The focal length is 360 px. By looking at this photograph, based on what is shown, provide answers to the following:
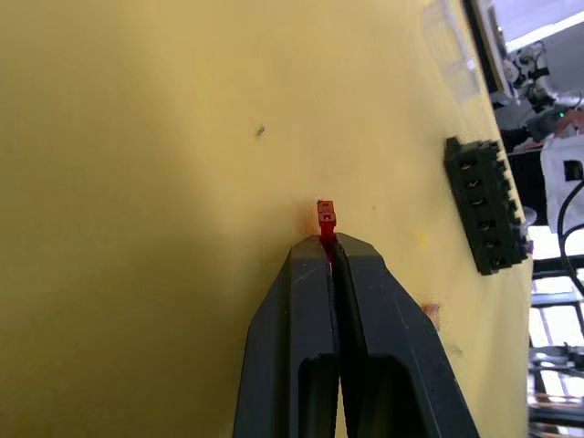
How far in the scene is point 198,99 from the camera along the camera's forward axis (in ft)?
0.297

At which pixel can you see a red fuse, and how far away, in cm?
[326, 217], 10.5 cm

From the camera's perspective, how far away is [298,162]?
115 millimetres

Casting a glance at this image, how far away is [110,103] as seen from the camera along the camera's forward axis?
0.239ft

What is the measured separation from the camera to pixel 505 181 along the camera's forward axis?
259 millimetres

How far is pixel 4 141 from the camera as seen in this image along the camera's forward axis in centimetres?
5.8

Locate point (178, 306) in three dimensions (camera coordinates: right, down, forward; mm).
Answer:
(-24, 19, 74)

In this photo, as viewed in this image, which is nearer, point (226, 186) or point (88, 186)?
point (88, 186)

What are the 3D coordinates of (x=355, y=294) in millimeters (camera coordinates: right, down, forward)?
(12, 15, 68)

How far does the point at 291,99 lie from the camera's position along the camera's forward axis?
122mm

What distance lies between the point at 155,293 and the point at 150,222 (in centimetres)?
1.4

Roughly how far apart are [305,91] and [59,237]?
0.095 metres

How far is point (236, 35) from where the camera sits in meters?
0.108

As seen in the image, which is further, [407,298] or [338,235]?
[338,235]

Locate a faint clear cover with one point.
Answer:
[453, 45]

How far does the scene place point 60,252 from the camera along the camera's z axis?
62 millimetres

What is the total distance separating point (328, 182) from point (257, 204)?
1.48 inches

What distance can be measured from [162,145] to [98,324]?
0.039 meters
